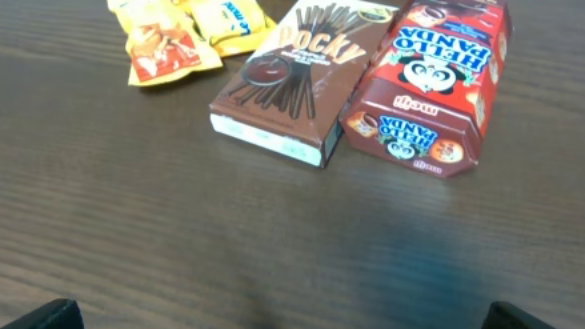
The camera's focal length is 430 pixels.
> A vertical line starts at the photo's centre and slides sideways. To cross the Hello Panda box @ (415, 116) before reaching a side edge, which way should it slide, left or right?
right
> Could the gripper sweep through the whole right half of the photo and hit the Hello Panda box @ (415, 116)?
yes
